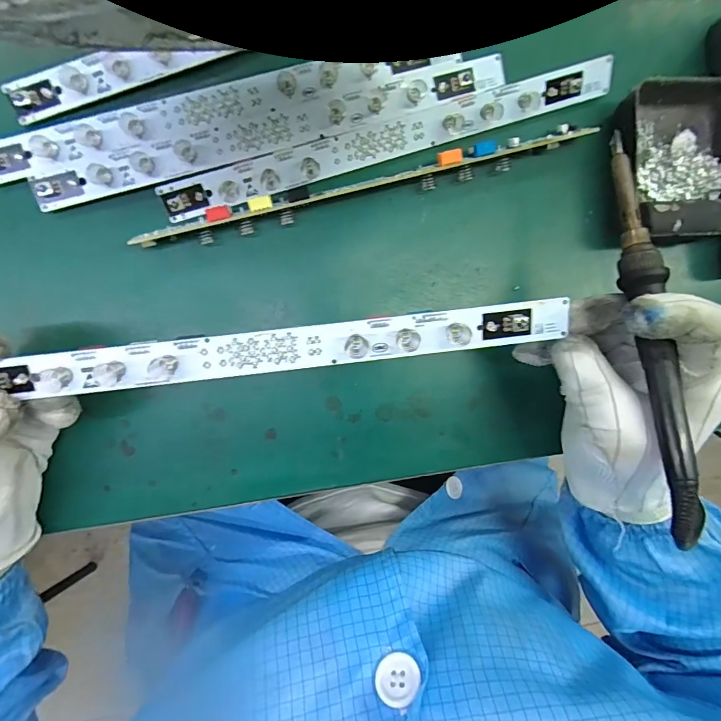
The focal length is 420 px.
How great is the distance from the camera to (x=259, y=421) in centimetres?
27.0

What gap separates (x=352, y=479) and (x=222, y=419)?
93 mm

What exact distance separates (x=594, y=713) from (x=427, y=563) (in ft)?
0.306

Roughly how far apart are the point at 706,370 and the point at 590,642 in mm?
152

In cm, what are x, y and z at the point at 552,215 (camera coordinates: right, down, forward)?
(12.9, -9.7, 28.0)

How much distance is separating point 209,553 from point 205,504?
0.137 m

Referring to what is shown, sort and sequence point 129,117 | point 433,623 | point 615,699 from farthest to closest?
1. point 129,117
2. point 433,623
3. point 615,699

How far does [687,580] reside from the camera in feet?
0.837

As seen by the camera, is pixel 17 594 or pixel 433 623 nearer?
pixel 433 623

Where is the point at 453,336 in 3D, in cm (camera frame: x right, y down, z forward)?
(4.7, -1.2, 20.9)

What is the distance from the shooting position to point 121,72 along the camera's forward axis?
0.242m

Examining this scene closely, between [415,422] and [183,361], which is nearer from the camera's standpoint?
[183,361]

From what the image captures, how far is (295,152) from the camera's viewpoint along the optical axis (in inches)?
9.82

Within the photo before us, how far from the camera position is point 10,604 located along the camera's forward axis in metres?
0.241

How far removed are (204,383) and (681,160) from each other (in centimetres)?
34.1

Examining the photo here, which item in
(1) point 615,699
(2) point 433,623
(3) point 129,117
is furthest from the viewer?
(3) point 129,117

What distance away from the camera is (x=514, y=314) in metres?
0.210

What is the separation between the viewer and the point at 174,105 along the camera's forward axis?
0.244 metres

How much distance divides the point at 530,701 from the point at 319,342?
0.176 m

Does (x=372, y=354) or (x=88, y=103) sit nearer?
(x=372, y=354)

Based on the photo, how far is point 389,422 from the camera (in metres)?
0.278

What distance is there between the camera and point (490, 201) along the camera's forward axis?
0.904 feet

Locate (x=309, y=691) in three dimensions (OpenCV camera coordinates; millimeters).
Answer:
(-22, 143, 180)
